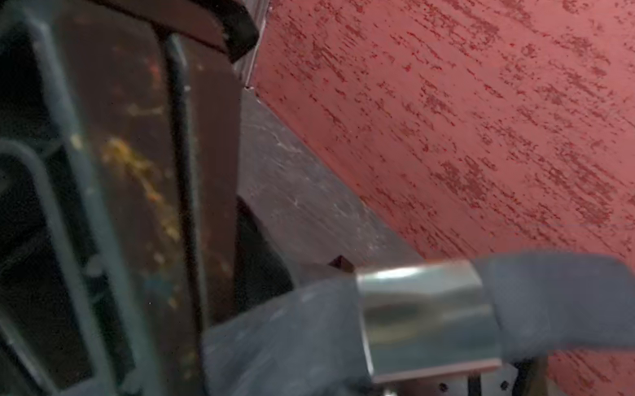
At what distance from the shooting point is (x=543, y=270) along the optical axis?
0.298ft

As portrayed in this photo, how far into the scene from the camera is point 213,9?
12.9 centimetres

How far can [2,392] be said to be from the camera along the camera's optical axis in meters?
0.09

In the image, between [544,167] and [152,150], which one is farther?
[544,167]

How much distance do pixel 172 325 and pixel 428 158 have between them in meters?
0.62

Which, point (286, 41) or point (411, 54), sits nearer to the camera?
point (411, 54)

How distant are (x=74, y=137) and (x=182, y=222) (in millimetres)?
22

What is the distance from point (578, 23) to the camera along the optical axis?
1.645 feet

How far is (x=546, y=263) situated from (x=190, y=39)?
71 mm

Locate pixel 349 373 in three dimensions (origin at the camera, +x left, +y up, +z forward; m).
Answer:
(-0.005, -0.023, 0.085)

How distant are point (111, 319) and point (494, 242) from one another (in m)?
0.61

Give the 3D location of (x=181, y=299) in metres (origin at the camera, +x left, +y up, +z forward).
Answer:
(0.018, -0.012, 0.083)

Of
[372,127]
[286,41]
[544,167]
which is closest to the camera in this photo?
[544,167]

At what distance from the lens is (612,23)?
0.48m

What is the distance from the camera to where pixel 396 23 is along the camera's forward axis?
67.1 cm

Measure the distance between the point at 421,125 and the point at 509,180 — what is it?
131 mm

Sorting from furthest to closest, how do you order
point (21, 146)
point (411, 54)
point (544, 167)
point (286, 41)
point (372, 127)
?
1. point (286, 41)
2. point (372, 127)
3. point (411, 54)
4. point (544, 167)
5. point (21, 146)

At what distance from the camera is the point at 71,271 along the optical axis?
77 millimetres

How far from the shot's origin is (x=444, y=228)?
687 mm

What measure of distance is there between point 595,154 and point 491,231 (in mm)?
155

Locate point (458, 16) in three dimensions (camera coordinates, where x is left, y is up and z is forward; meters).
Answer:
(-0.165, 0.197, 0.601)

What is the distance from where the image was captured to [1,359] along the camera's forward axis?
0.325 feet
